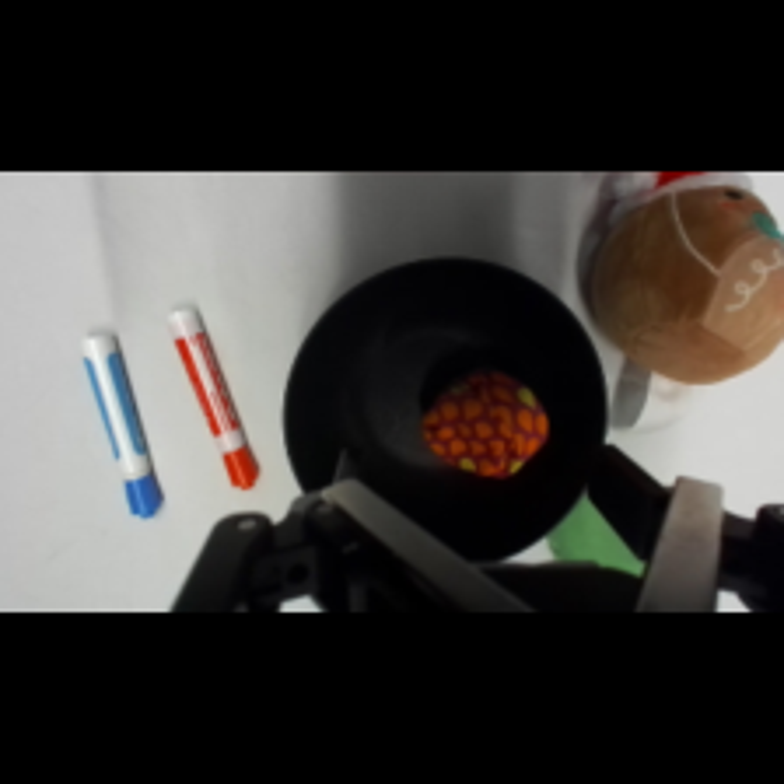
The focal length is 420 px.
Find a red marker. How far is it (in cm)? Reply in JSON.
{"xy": [215, 397], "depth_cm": 27.1}
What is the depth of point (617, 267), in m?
0.233
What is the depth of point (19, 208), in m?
0.258
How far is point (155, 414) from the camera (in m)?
0.285
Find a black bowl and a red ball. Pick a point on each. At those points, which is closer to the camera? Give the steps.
Black bowl: at (351, 376), depth: about 27.5 cm
Red ball: at (484, 421), depth: about 23.4 cm
Comparison: 23.4 < 27.5
Closer to the camera: red ball
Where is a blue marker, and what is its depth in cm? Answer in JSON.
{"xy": [124, 425], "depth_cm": 27.3}
